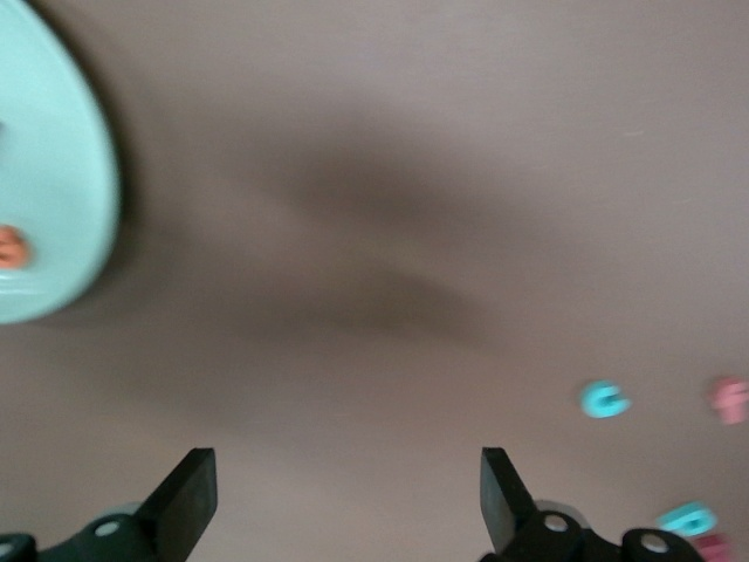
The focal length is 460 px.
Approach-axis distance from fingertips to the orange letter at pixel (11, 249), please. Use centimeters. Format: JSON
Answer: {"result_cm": 9.9}
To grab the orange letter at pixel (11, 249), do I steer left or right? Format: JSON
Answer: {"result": "left"}
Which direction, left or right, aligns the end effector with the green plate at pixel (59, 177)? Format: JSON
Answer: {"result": "left"}
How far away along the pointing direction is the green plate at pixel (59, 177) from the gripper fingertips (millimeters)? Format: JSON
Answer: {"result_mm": 89}
